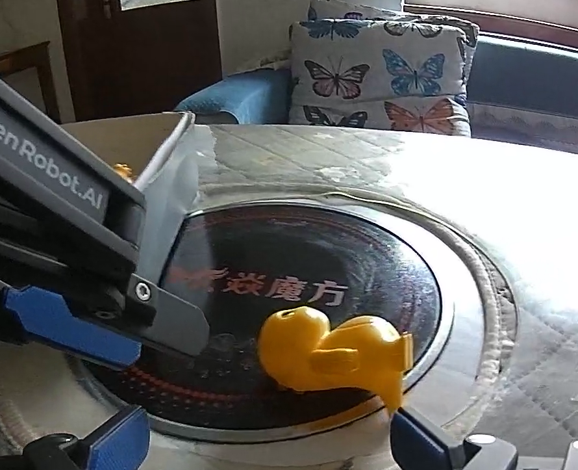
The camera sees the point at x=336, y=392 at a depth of 21.6cm.
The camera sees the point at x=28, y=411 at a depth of 20.0cm.
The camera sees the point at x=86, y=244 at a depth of 9.5cm.
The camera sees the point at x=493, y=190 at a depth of 41.2cm.
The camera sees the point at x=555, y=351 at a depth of 22.5cm.
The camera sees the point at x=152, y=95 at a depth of 235.4cm.
